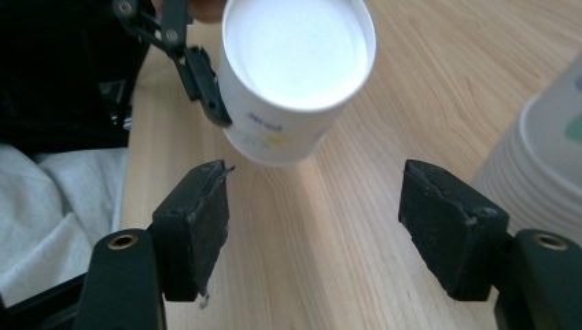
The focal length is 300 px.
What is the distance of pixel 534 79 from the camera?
284mm

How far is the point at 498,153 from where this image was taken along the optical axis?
154 mm

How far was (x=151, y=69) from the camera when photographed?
376mm

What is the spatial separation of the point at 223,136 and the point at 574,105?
254mm

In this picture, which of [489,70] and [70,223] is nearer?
[70,223]

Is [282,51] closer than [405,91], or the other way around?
[282,51]

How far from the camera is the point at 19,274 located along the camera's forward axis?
0.206 m

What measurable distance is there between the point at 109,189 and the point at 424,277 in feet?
0.945

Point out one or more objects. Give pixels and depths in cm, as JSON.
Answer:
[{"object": "cup", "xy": [295, 68], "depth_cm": 11.1}]

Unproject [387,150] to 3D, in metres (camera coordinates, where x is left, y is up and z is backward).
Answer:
(-0.085, 0.012, -0.261)

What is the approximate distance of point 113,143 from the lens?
0.338 m

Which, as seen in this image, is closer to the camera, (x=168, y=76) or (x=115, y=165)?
(x=115, y=165)

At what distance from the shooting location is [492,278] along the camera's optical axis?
2.74 inches

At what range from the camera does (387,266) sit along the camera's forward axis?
0.208 meters

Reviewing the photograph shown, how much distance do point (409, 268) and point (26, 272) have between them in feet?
0.876

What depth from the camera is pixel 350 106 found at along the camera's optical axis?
0.296 m

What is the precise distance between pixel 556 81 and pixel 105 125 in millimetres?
387

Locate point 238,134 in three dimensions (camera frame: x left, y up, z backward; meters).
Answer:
(0.025, 0.015, -0.144)
